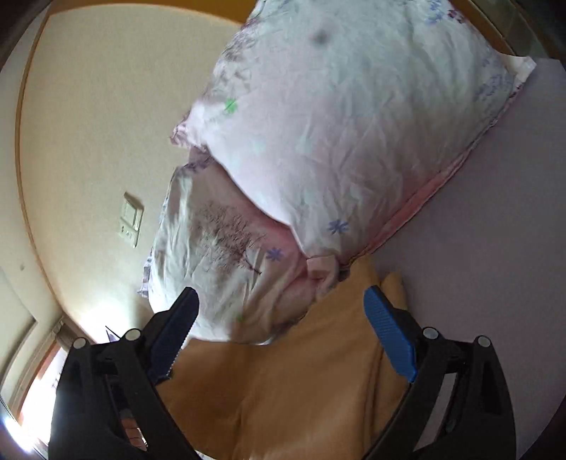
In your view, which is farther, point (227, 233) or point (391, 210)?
point (227, 233)

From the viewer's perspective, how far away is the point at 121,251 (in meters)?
0.59

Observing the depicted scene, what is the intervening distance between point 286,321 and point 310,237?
0.15 m

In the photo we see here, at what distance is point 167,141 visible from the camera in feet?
1.30

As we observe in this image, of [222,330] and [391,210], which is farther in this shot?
[222,330]

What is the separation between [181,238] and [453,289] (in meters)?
0.38

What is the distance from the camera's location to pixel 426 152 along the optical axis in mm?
180

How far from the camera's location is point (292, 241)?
33.6 centimetres

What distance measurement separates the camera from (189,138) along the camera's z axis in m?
0.35

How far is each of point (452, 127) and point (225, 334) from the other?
1.546ft

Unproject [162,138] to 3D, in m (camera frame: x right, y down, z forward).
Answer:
(-0.267, -0.215, 0.392)

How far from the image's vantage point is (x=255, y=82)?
0.640 feet

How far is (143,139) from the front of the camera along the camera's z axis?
1.297 ft

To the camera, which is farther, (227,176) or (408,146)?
(227,176)

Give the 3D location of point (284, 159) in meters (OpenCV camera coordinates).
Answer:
(0.002, -0.082, 0.227)

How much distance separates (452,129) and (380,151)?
0.09 m

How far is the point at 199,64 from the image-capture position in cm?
30.7
